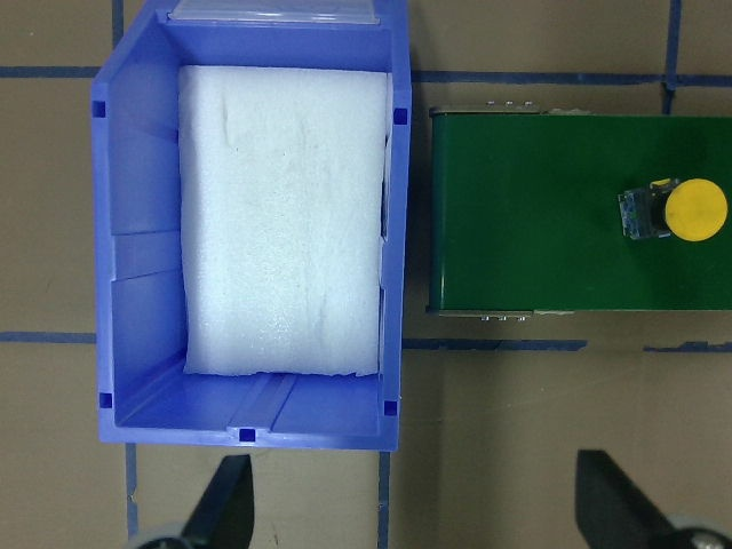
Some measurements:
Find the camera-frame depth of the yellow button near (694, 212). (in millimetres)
328mm
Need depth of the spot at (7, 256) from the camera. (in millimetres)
479mm
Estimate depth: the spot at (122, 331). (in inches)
14.1in
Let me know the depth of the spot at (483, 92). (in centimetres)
46.1cm
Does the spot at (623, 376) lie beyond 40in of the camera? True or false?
False
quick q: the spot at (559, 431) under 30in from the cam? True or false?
True
